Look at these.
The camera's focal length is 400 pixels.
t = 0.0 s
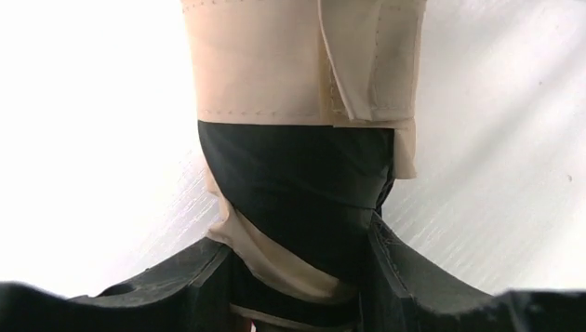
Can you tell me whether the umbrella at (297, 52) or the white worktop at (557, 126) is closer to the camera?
the umbrella
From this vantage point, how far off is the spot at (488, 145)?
15.2 cm
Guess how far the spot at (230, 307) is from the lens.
9.5 cm
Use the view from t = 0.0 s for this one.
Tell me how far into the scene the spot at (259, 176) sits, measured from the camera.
10.3 cm
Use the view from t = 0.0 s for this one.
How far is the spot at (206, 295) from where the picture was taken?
7.6 cm
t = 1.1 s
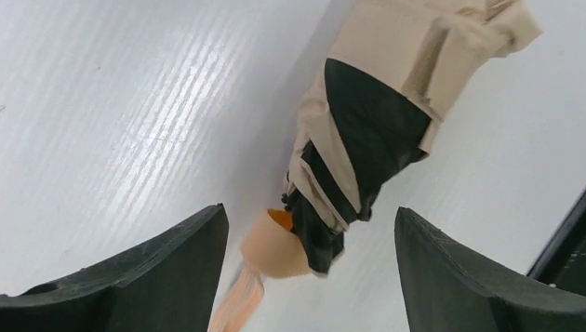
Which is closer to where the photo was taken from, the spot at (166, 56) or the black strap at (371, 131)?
the black strap at (371, 131)
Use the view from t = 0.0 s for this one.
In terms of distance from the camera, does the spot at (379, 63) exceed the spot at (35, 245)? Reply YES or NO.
NO
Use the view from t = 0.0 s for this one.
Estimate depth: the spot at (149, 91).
13.9 cm
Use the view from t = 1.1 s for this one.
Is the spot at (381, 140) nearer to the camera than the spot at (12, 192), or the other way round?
the spot at (381, 140)
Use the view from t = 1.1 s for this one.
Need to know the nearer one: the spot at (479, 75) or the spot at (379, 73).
the spot at (379, 73)
